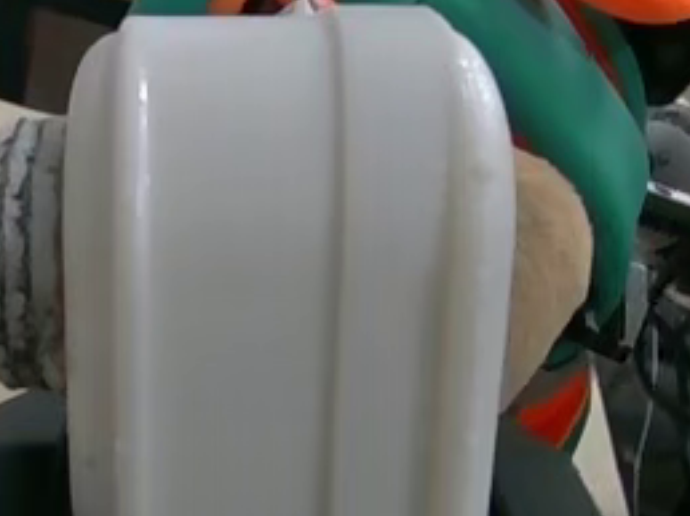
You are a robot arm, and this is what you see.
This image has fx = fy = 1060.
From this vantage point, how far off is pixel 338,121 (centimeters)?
Maybe 6.5 cm.
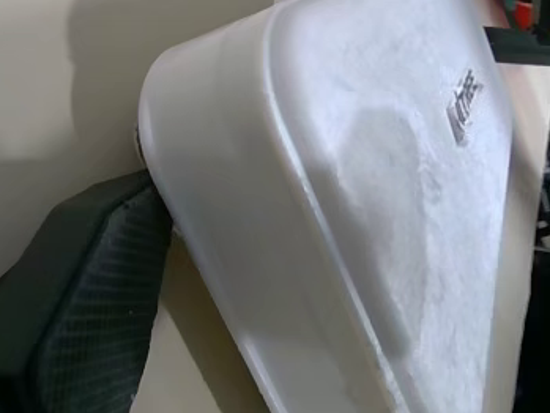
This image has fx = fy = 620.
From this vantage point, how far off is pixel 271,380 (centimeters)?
Maybe 9.8 cm.
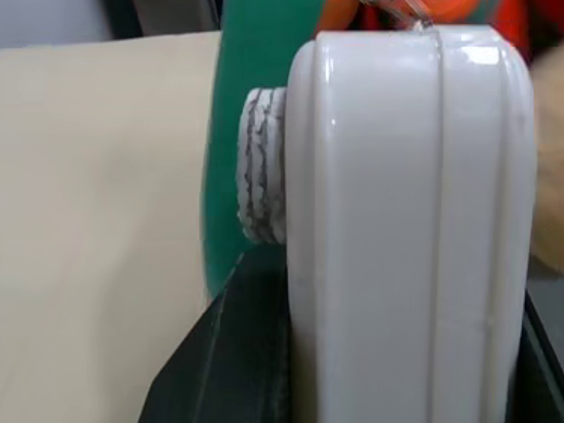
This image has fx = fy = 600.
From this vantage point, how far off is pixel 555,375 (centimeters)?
Maybe 5.9 cm.
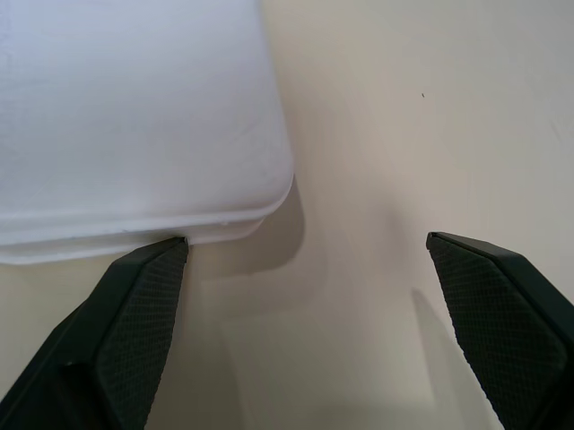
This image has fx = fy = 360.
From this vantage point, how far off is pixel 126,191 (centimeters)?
Maybe 8.0 cm.
